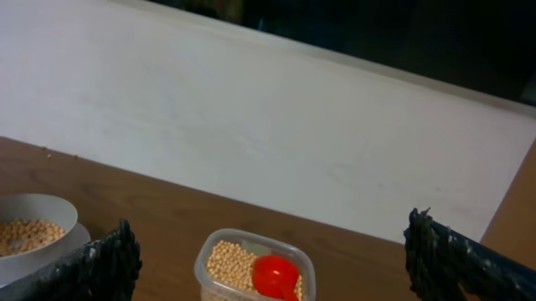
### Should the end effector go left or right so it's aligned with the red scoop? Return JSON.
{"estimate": "right"}

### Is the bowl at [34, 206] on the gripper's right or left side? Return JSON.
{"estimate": "left"}

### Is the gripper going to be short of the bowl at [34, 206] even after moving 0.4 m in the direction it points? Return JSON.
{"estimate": false}

